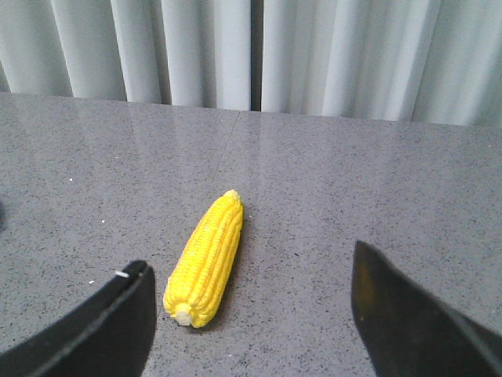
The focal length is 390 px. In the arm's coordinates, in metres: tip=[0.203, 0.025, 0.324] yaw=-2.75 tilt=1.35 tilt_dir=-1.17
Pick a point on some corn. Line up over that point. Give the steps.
Corn: pixel (205, 260)
Going straight down, the gripper lands: below the image
Error right in the image ≈ -0.048 m
Error up in the image ≈ 0.174 m
Image right, in the arm's axes = (cos(yaw), sin(yaw)) = (cos(-2.75), sin(-2.75)) = (-0.924, -0.382)
Image up, in the arm's axes = (-sin(yaw), cos(yaw)) = (0.382, -0.924)
Move = error right × image right + error up × image up = -0.048 × (-0.924, -0.382) + 0.174 × (0.382, -0.924) = (0.111, -0.142) m
Goal = tip + move = (0.203, 0.025) + (0.111, -0.142) = (0.314, -0.117) m
Distance to move = √(0.111² + (-0.142)²) = 0.180 m
Already lined up (within 0.02 m)? 0.180 ≥ 0.02, so no
